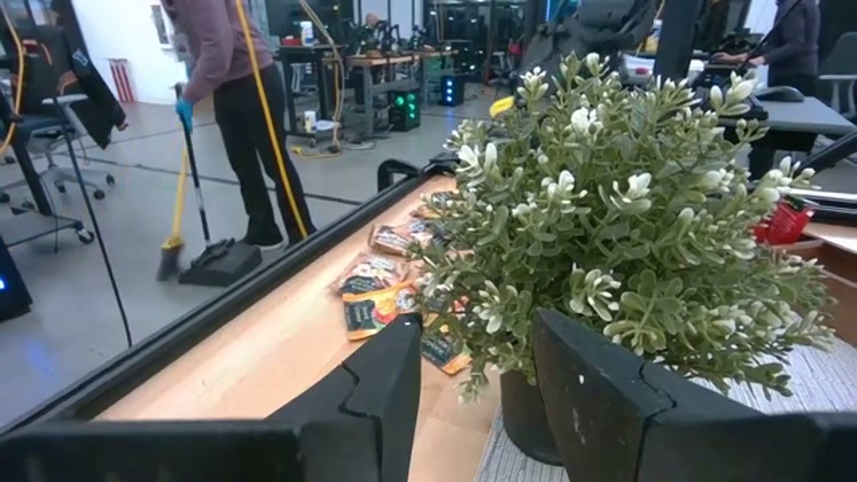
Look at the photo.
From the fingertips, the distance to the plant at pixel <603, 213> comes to 8.1 centimetres.
